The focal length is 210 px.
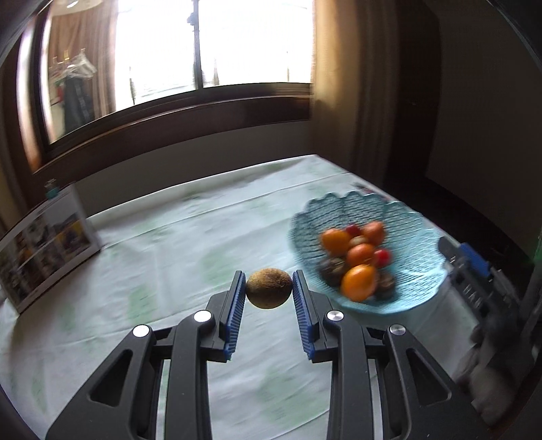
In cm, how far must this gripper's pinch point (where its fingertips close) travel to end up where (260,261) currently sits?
15.9

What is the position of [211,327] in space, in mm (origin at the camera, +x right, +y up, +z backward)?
(-23, -42, -75)

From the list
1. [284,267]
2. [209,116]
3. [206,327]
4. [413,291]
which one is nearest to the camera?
[206,327]

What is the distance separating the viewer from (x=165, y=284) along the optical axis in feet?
0.84

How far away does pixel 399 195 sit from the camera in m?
1.64

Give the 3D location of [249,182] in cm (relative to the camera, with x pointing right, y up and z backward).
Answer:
(-4.3, 9.4, -47.0)

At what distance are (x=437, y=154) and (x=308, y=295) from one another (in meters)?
2.58

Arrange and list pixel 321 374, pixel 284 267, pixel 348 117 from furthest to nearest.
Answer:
pixel 348 117 → pixel 284 267 → pixel 321 374

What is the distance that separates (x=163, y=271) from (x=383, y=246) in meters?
0.34

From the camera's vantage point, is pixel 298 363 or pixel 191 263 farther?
pixel 191 263

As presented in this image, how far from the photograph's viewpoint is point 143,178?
2.053ft

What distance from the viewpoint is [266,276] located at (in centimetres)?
11.7

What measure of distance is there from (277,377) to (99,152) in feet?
2.53

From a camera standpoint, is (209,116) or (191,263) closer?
(191,263)

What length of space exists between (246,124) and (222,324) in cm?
77.3

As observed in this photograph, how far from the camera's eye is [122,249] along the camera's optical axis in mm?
305

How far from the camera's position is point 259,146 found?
2.601 feet

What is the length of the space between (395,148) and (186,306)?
5.397 feet

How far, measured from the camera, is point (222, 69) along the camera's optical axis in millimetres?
655

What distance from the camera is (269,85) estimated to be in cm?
77.0

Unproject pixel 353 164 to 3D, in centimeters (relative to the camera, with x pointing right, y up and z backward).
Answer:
(38.3, 26.8, -86.2)

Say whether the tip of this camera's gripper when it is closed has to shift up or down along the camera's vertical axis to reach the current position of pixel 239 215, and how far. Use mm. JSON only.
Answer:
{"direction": "up", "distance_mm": 49}

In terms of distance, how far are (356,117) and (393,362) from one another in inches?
34.50

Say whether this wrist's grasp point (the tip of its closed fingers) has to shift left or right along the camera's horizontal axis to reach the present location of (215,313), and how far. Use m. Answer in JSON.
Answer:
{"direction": "left", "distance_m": 0.023}

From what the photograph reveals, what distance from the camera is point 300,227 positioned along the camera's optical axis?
0.898 feet

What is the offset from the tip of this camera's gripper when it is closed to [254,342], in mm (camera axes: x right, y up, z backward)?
(-15, -90, -65)

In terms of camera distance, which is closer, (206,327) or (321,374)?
(206,327)
